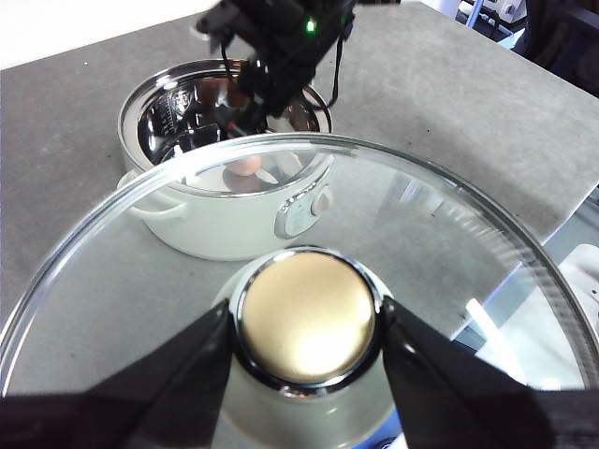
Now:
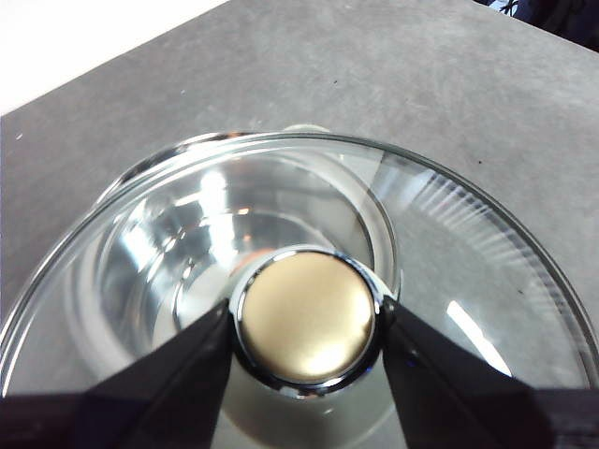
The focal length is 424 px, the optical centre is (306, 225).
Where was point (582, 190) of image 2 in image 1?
[503, 159]
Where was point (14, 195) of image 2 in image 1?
[74, 99]
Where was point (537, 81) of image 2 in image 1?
[491, 84]
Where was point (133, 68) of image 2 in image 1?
[176, 31]
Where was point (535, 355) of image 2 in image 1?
[432, 253]
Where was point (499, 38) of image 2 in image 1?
[470, 50]
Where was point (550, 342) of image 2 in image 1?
[446, 248]
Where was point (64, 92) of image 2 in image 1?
[120, 39]
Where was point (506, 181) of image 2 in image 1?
[445, 145]
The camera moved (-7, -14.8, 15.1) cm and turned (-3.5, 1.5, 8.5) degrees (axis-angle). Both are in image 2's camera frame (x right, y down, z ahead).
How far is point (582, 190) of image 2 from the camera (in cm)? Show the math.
Match in image 1: (503, 159)
Lens distortion: small
With the camera's turn undone = (503, 159) rotated by (3.5, -1.5, -8.5) degrees = (478, 105)
Parallax in x = 478 - 582 = -104 px
Pixels from centre = 478 - 306 = 172 px
Depth = (focal length · move right - pixels from centre · move ahead) / parallax = (424 · (-7) - 172 · 15.1) / (-104) = (-2968 - 2597.2) / (-104) = -5565.2 / (-104) = 53.5 cm
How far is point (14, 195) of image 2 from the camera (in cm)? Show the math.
Match in image 1: (74, 99)
Lens distortion: small
With the camera's turn undone = (74, 99) rotated by (3.5, -1.5, -8.5) degrees = (36, 106)
Parallax in y = 106 - 195 = -89 px
Pixels from centre = 106 - 225 = -119 px
Depth = (focal length · move down - pixels from centre · move ahead) / parallax = (424 · (-14.8) - (-119) · 15.1) / (-89) = (-6275.2 - (-1796.9)) / (-89) = -4478.3 / (-89) = 50.3 cm
